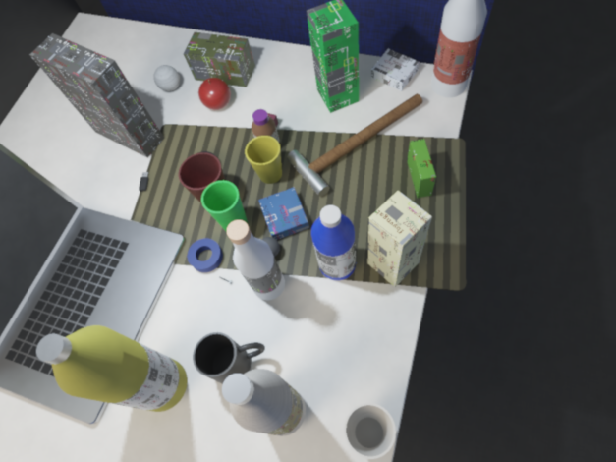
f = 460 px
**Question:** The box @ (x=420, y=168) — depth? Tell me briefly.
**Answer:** 32.9 in.

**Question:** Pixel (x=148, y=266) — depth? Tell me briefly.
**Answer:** 34.4 in.

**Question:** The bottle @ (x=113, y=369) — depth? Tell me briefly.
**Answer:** 22.3 in.

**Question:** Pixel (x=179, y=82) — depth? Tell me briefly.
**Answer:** 41.9 in.

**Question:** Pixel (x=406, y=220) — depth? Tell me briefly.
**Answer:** 26.2 in.

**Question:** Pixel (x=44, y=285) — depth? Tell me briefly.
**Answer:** 34.7 in.

